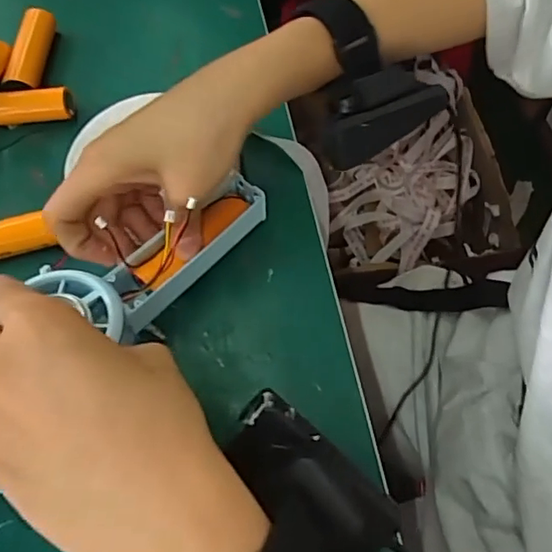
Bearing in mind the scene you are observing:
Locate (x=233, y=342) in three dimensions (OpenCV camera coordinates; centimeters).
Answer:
(-2.1, 3.4, 31.2)

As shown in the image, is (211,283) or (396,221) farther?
(396,221)

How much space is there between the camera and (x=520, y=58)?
0.982 feet

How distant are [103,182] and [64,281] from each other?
50 mm

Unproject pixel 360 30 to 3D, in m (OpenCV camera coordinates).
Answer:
(0.045, -0.129, 0.256)

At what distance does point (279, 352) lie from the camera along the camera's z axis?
0.308 m

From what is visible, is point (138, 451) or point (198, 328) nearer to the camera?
point (138, 451)

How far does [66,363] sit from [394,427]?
0.379 m

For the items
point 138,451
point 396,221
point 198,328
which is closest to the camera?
point 138,451

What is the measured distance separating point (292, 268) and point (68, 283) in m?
0.124

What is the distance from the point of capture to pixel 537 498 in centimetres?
29.6

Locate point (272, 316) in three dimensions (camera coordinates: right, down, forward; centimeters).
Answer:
(0.0, 2.1, 32.0)

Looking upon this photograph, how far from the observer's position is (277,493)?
20.0cm

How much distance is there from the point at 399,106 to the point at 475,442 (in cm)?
23.9

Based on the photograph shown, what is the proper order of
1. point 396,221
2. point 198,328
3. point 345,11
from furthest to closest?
point 396,221 → point 198,328 → point 345,11

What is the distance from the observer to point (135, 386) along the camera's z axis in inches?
7.57

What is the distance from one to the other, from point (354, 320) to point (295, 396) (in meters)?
0.273

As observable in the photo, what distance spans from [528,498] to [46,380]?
0.842 feet

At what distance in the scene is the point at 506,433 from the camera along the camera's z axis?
1.188 feet

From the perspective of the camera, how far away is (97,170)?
10.07 inches

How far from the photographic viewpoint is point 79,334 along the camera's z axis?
195 mm

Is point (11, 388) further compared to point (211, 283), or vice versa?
point (211, 283)

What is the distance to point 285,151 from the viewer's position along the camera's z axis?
34.1 centimetres
